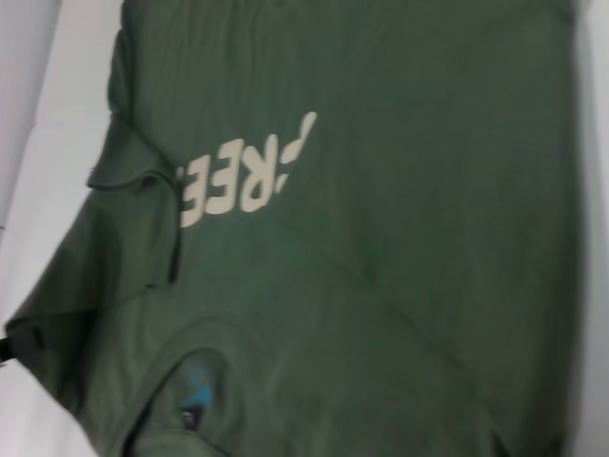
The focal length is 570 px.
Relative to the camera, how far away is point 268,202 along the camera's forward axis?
0.357m

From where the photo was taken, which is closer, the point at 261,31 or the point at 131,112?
the point at 261,31

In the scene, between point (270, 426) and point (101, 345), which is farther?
point (101, 345)

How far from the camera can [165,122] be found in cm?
50.6

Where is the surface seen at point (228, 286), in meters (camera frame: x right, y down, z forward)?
(-0.051, 0.035, 0.365)

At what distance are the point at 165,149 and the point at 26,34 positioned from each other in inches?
23.63

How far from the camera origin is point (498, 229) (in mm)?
235

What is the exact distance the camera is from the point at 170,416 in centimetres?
37.6

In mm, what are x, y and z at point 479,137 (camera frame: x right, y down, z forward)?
(73, -41, 251)

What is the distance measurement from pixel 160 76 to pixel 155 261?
0.197m

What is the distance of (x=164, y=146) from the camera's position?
1.623 ft

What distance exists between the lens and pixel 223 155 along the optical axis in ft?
1.363

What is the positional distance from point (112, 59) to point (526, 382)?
1.742 ft

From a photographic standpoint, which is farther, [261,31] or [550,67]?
[261,31]

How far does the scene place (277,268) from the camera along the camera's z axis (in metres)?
0.332

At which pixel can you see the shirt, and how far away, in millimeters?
(381,238), 279 millimeters

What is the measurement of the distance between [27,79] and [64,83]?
0.158m

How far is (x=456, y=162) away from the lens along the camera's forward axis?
257mm
